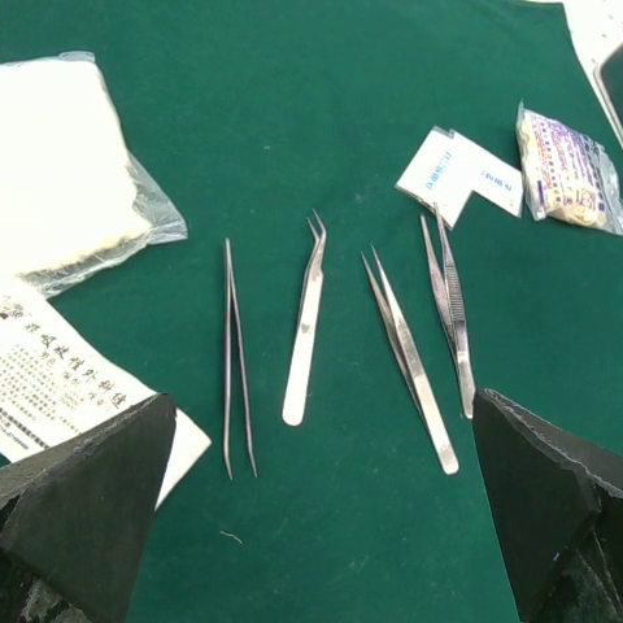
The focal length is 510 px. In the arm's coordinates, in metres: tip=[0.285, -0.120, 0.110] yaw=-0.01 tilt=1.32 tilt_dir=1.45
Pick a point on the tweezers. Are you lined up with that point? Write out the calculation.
Tweezers: pixel (415, 365)
Where the gripper would land, going straight down: (250, 457)
Offset right in the picture: about 0.088 m
Offset up in the picture: about 0.056 m
Picture right, in the arm's axes = (cos(yaw), sin(yaw)) = (cos(-0.01), sin(-0.01)) = (1.000, -0.010)
Picture up, in the arm's axes = (-sin(yaw), cos(yaw)) = (0.010, 1.000)
Move = offset right * picture right + offset up * picture up = 0.088 * (1.000, -0.010) + 0.056 * (0.010, 1.000) = (0.089, 0.055) m
Goal = tip + move = (0.285, -0.120) + (0.089, 0.055) = (0.374, -0.065) m
Length of the move = sqrt(0.089^2 + 0.055^2) = 0.105 m
Lined up (within 0.02 m)? 0.105 >= 0.02, so no
